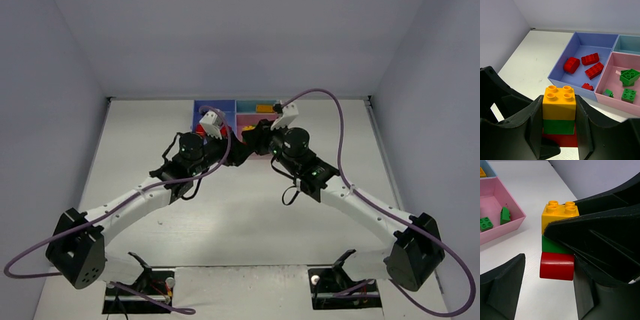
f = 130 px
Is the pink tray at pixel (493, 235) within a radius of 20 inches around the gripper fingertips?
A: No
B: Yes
B

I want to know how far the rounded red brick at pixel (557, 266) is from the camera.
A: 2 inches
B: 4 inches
B

